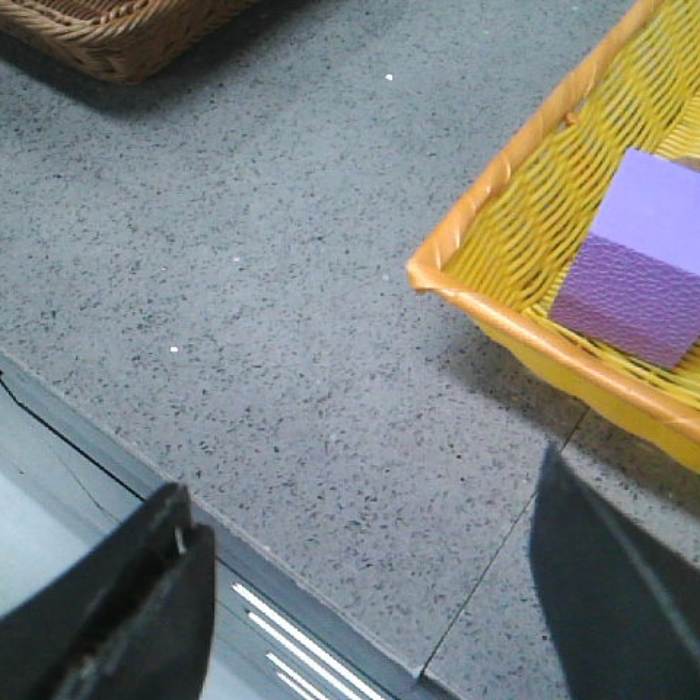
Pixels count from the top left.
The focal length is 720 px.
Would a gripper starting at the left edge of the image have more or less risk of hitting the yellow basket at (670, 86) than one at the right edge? less
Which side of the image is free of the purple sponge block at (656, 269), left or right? left
